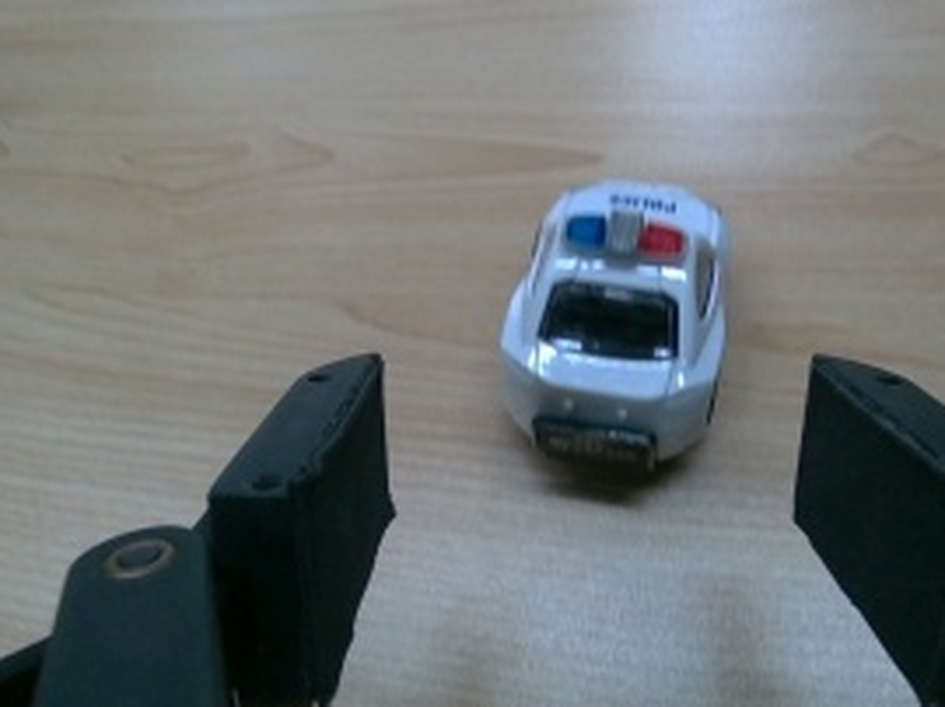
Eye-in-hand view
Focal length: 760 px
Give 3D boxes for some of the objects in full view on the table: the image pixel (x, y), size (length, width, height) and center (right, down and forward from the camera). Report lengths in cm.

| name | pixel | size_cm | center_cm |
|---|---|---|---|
| white toy police car | [614, 330] | [6.3, 3.8, 3.9] | [2.9, -1.0, 14.5] |

